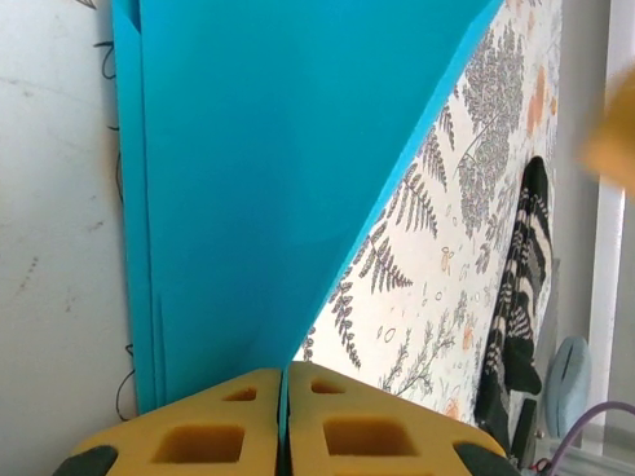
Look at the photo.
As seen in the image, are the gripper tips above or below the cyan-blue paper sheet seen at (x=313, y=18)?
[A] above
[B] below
[B] below
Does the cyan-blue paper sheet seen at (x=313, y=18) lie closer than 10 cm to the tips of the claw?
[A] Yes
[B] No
[A] Yes
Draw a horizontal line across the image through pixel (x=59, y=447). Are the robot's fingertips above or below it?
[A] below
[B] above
[B] above
